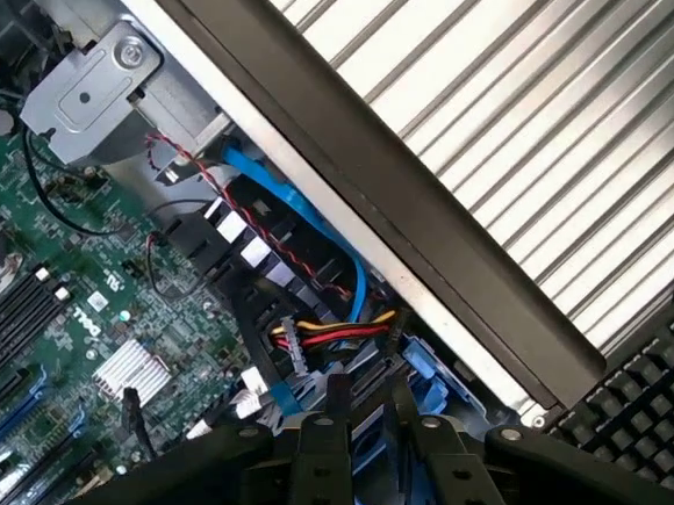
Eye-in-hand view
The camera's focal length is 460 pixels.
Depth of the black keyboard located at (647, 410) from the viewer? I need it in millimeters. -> 342 millimeters from the camera.
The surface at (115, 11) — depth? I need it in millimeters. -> That's 266 millimeters.
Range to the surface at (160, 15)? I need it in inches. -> It's 7.8 inches away.
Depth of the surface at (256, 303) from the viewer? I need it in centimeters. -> Depth: 20.7 centimeters.
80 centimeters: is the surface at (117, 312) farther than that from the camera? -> No
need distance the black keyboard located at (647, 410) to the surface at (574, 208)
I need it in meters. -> Around 0.165 meters.
